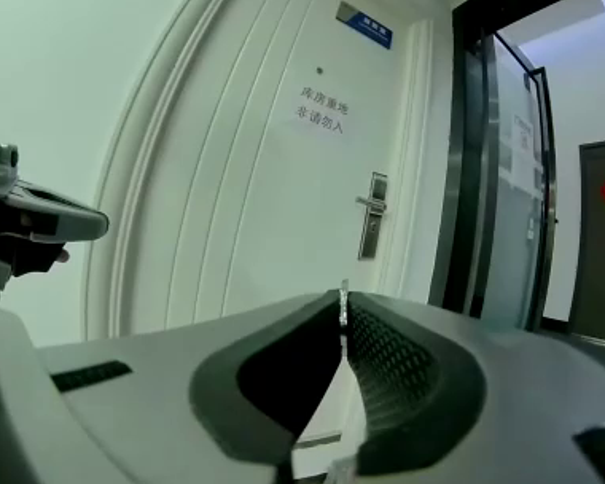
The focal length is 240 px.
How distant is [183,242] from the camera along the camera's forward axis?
27.20 inches

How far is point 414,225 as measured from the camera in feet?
3.034

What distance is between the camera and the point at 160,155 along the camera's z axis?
621mm

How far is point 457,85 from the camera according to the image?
882 millimetres

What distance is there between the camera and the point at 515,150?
0.892 meters

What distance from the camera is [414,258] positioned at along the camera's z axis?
95.0 centimetres

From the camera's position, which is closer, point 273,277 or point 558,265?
point 273,277

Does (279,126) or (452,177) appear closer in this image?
(279,126)

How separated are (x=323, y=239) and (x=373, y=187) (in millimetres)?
279

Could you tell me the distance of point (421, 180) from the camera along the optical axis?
903 mm

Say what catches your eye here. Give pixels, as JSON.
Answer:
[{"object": "key", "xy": [343, 300]}]

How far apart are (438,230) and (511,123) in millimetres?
745

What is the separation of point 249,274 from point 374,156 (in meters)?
0.622

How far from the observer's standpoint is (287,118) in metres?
0.728

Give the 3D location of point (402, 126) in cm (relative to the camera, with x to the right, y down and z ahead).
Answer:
(41.0, -47.1, 86.0)

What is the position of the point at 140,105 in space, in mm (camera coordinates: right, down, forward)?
(-463, -341, 546)

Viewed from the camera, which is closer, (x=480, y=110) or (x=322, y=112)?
(x=322, y=112)

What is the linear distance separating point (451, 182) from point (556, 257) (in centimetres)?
215.8
